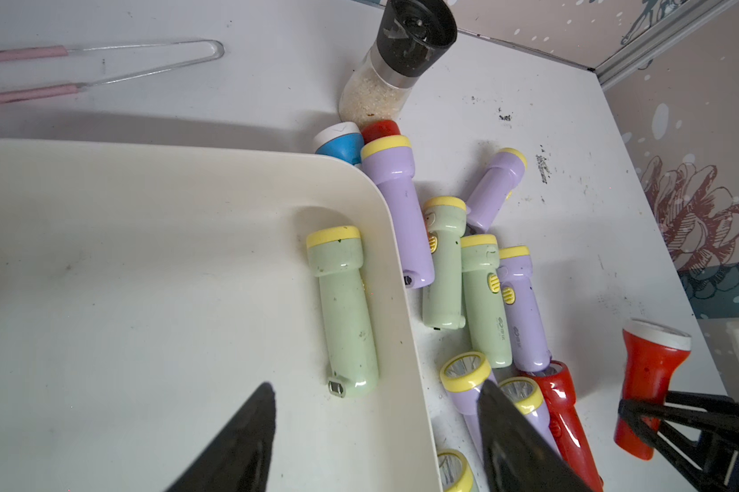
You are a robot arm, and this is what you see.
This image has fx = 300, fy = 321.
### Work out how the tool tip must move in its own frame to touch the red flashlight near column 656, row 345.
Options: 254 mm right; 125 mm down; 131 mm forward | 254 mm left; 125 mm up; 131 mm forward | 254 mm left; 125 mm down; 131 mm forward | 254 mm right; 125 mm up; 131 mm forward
254 mm right; 125 mm down; 131 mm forward

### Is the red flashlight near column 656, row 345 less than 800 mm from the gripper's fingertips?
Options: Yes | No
Yes

